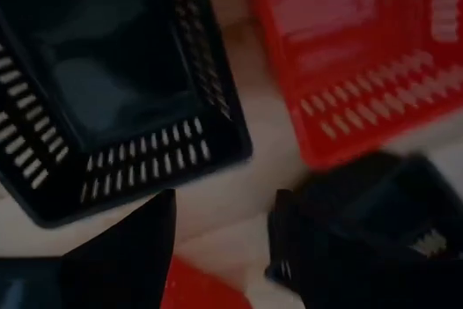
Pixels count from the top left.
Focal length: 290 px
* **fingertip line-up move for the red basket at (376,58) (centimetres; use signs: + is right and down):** 10, -5
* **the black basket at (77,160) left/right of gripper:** left
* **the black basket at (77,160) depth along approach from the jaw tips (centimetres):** 7
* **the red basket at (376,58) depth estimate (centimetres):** 18
